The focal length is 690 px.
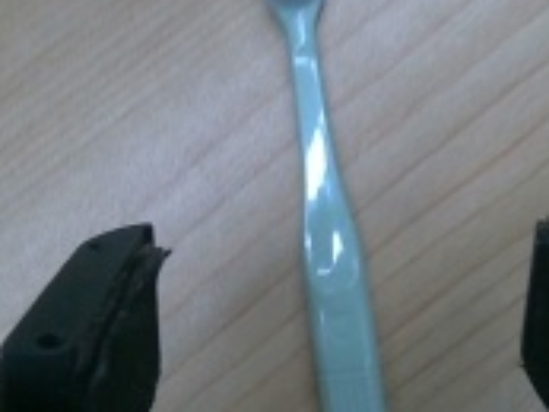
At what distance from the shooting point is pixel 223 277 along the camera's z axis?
147mm

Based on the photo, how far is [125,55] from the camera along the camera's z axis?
15.0 centimetres

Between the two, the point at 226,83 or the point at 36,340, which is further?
the point at 226,83

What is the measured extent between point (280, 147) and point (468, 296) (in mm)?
50

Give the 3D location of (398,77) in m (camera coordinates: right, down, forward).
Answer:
(0.026, -0.027, 0.147)

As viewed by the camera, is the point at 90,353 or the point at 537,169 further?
the point at 537,169

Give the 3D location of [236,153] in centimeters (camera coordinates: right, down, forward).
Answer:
(-0.8, -1.1, 14.8)

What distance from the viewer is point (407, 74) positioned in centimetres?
14.7

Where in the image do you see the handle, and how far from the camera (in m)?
(337, 315), 0.143 m

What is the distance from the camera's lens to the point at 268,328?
0.480 ft

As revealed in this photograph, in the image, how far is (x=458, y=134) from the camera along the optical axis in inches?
5.73

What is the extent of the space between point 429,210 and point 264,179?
0.035m

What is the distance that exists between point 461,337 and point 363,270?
0.025 meters

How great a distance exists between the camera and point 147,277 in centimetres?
9.2

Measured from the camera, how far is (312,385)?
145 mm

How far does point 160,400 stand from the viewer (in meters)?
0.147

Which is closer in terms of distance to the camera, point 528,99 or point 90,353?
point 90,353
